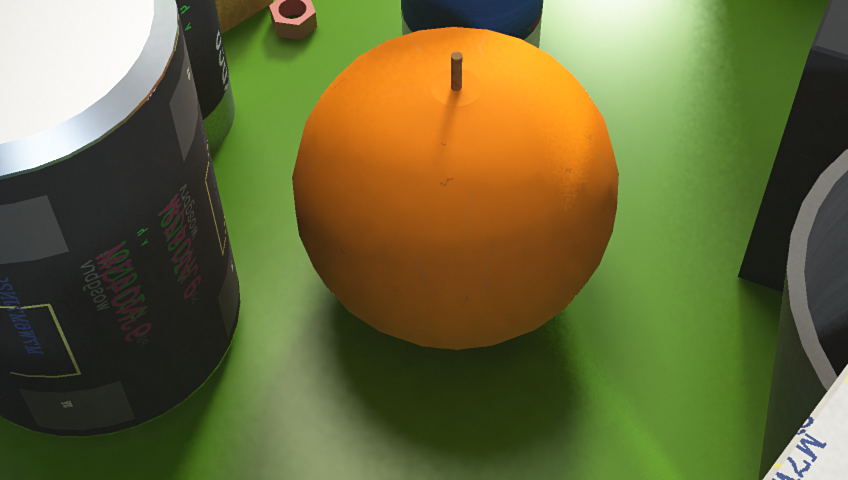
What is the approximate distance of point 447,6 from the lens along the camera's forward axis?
1.218ft

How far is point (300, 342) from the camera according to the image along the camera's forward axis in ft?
1.137

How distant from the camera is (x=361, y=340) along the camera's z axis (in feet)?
1.138

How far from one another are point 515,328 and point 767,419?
65 millimetres

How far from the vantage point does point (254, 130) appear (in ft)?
1.278

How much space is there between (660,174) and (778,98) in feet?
0.156

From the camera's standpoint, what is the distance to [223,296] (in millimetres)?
327

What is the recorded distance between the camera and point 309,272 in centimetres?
36.0

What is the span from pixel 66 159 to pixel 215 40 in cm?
12.1

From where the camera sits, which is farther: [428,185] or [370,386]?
[370,386]

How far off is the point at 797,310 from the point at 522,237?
8.0 cm

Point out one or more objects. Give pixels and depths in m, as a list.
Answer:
- nut [296, 24]: 0.405 m

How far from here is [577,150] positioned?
0.302 meters

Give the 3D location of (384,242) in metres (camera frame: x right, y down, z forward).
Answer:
(-0.009, 0.001, 0.295)

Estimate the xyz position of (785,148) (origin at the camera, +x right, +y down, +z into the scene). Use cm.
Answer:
(8.5, -2.1, 31.2)

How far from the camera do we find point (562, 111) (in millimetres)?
303

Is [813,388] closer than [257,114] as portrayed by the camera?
Yes

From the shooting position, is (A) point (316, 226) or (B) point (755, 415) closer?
(A) point (316, 226)
